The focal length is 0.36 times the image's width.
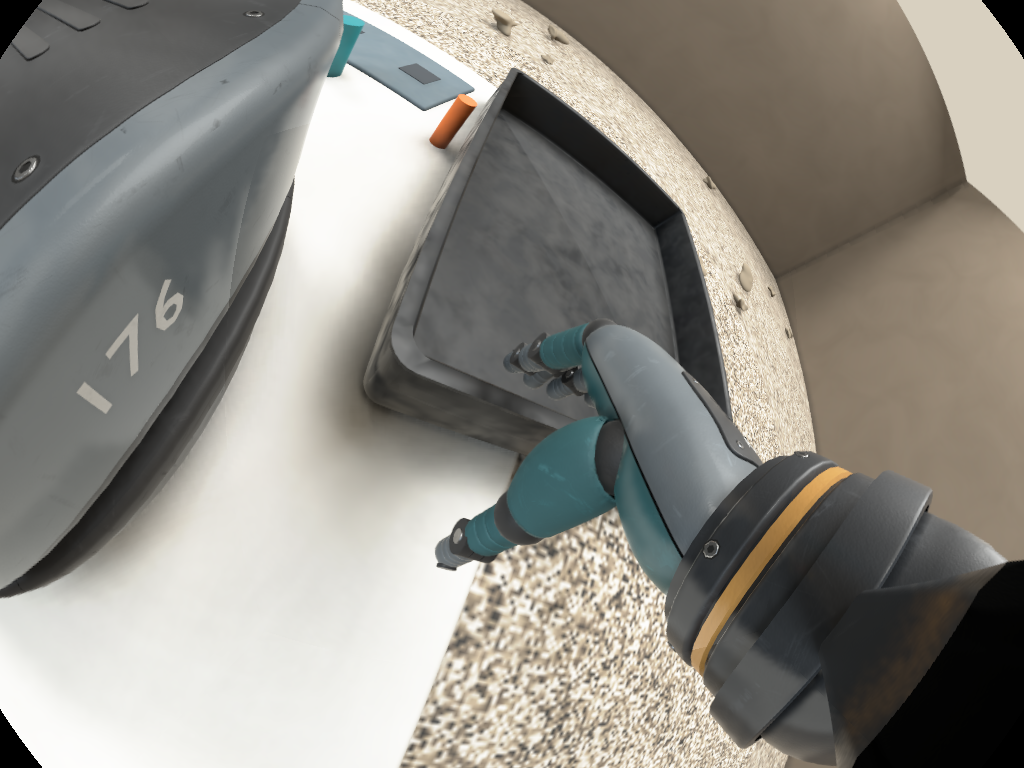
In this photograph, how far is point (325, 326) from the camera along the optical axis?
26.8cm

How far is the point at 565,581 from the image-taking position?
1.093 ft

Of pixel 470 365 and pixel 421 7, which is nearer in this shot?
pixel 470 365

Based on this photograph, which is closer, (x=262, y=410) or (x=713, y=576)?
(x=713, y=576)

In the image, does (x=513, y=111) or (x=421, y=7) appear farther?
(x=421, y=7)

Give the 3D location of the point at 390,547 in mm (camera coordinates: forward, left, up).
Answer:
(245, 91, -123)

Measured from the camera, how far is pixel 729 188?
6.844 ft

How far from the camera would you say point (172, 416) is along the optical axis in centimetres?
11.3

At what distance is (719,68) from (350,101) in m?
2.492

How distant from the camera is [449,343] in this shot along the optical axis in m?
0.326

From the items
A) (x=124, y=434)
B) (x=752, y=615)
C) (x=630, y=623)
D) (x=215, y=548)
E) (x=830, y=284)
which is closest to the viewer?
(x=752, y=615)

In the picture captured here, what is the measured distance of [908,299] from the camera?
129.3 cm

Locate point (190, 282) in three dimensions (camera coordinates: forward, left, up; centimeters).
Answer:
(7.5, 9.4, 3.0)

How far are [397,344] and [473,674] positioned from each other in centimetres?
27.9

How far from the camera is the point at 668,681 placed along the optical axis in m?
0.372

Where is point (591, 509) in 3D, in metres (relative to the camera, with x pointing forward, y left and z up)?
(0.100, -0.023, -0.036)

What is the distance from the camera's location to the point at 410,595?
240 mm

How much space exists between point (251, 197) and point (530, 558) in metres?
0.340

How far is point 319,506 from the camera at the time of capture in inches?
8.84

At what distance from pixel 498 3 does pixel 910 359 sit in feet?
9.501

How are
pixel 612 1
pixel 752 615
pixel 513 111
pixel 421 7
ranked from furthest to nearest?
pixel 612 1 → pixel 421 7 → pixel 513 111 → pixel 752 615

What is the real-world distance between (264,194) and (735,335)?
1.143 m

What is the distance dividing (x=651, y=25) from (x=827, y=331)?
2.322 metres
